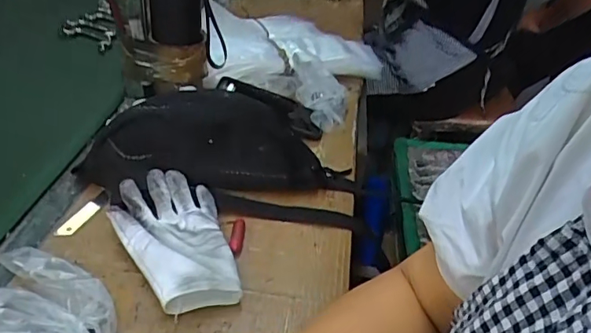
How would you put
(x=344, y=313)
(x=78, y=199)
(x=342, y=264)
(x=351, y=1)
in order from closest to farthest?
(x=344, y=313), (x=342, y=264), (x=78, y=199), (x=351, y=1)

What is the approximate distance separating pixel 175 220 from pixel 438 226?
304 millimetres

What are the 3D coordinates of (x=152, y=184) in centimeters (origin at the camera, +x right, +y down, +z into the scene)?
(-15.5, 2.0, 56.5)

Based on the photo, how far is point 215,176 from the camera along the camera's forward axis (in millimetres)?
603

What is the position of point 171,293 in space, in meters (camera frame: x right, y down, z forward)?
(-0.110, 0.113, 0.461)

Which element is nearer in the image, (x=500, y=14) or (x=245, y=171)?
(x=245, y=171)

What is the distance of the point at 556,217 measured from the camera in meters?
0.264

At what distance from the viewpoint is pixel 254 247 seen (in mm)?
544

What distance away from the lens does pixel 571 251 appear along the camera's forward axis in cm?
23.8

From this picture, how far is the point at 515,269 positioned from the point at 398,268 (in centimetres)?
15.4

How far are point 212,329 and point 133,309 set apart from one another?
7.6cm

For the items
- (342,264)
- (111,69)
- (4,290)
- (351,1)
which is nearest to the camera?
(4,290)

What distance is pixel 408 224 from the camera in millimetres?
851

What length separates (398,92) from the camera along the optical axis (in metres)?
1.116

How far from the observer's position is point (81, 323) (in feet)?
1.398

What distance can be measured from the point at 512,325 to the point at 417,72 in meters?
0.877

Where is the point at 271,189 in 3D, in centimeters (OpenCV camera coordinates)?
(-2.8, 2.7, 60.8)

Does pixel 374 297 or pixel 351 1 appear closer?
pixel 374 297

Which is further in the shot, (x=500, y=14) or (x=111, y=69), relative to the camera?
(x=500, y=14)

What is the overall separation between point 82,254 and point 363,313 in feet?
0.980

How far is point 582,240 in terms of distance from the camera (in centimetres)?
23.5

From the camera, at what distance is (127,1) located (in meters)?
0.734

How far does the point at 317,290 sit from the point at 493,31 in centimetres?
77.7
